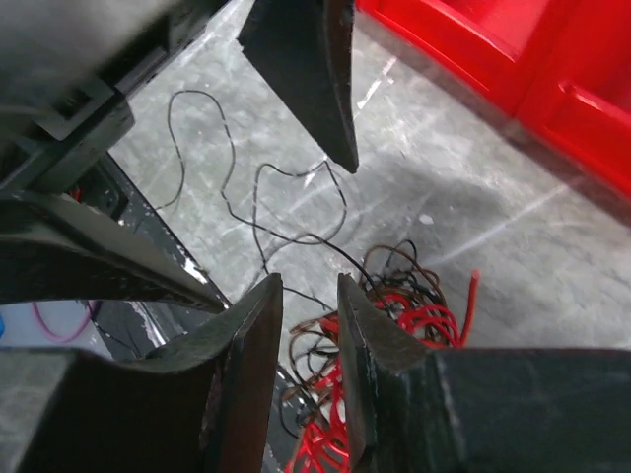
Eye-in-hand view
The camera sees the spot at pixel (x=108, y=158) at a depth of 393 millimetres.
The camera sees the spot at pixel (x=274, y=222) at a depth of 280 millimetres.
The camera sees the spot at pixel (x=112, y=79) at a depth of 105 millimetres.
The camera sees the spot at pixel (x=236, y=183) at a depth of 305 millimetres.
The camera sees the spot at pixel (x=345, y=206) at a depth of 254 millimetres.
